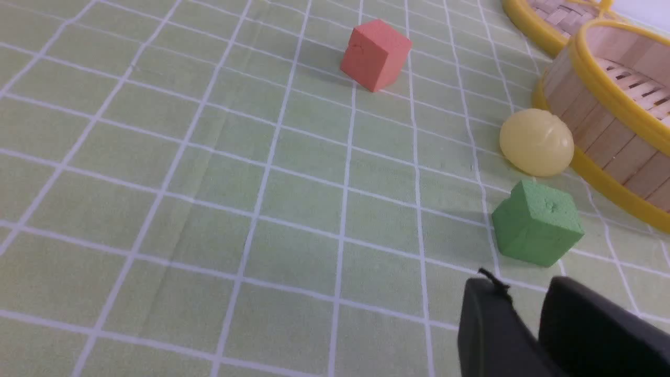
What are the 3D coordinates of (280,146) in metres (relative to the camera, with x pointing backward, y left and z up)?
(-0.286, 0.034, 0.029)

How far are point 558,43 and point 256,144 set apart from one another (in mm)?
393

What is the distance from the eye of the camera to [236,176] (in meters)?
0.259

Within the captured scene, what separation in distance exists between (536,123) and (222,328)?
0.261 metres

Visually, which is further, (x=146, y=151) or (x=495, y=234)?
(x=495, y=234)

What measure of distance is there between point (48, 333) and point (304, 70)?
239 millimetres

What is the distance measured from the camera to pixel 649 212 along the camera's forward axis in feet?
1.170

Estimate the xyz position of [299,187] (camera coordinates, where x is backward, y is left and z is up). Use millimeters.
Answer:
(-268, 22, 4)

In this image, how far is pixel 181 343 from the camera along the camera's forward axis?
189mm

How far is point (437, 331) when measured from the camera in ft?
0.762

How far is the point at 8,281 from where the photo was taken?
7.24 inches

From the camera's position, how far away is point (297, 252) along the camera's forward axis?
237mm

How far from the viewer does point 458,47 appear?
46.1 centimetres

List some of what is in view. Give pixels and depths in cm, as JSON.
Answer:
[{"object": "bun", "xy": [536, 142], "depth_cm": 33.5}, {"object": "basket wall", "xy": [602, 131], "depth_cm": 35.8}]

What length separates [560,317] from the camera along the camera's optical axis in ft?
0.340

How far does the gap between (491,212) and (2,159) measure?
0.273 m

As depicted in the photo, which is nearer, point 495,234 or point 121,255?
point 121,255

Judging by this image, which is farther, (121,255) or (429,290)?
(429,290)
